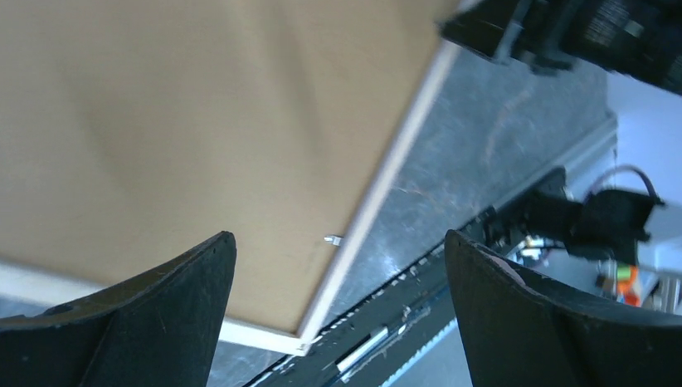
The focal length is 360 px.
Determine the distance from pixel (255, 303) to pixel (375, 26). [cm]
around 26.3 cm
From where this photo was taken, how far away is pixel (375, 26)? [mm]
around 317 mm
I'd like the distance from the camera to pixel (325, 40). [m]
around 0.293 m
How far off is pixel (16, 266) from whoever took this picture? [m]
around 0.210 m
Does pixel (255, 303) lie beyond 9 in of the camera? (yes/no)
yes
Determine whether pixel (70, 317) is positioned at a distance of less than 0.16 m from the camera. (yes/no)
yes
